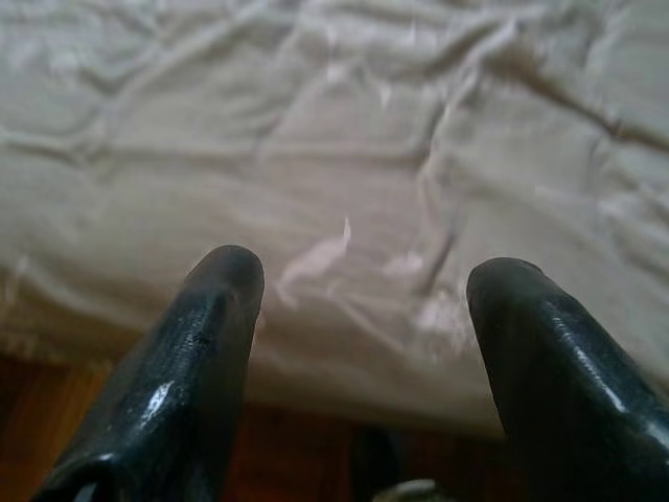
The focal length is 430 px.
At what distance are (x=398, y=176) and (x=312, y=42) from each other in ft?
0.533

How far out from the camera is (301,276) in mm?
314

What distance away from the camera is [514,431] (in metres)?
0.082

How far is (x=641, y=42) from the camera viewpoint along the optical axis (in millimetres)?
414

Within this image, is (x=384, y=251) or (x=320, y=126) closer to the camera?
(x=384, y=251)

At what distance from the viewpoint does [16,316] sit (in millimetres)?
331

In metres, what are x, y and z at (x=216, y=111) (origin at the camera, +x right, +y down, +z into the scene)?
(-0.105, -0.122, 0.366)

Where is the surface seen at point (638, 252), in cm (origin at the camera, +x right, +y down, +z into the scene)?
(23.5, 0.1, 32.5)

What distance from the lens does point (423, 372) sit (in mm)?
308

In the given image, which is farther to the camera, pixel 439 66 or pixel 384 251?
pixel 439 66

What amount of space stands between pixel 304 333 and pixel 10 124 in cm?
30.6

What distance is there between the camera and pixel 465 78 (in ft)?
1.248

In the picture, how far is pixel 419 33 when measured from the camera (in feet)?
1.314

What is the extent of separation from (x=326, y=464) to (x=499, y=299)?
0.866 metres

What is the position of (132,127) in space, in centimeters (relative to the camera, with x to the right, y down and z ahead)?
(-17.5, -10.6, 35.8)

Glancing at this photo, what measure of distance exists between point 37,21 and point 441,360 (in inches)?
18.68

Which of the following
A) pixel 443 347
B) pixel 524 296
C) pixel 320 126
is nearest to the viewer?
pixel 524 296

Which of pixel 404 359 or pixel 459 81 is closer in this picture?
pixel 404 359

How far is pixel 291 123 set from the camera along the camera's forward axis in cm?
36.3

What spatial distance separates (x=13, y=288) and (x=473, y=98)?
16.12 inches

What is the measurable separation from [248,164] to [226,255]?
267mm

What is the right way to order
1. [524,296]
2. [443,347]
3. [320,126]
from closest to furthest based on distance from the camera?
1. [524,296]
2. [443,347]
3. [320,126]

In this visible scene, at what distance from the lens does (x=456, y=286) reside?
315 mm
